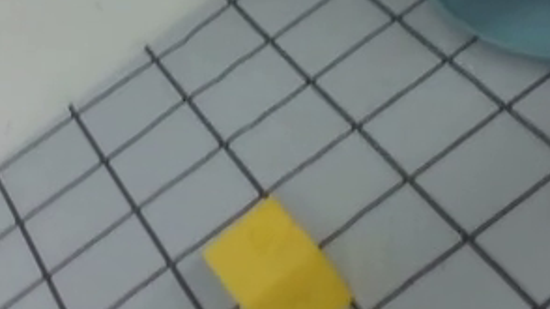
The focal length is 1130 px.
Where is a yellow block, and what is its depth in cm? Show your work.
Location: (264, 259)
Endpoints: (240, 305), (315, 245)
Size in pixels = √((315 − 240)² + (305 − 245)²) = 96 px
Real size ≈ 3.3 cm
Depth = focal length × real size ÷ size in pixels = 1130 × 3.3 ÷ 96 = 38.8 cm
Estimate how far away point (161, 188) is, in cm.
49.8
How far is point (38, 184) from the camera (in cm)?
53.3
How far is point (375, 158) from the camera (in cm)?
45.9
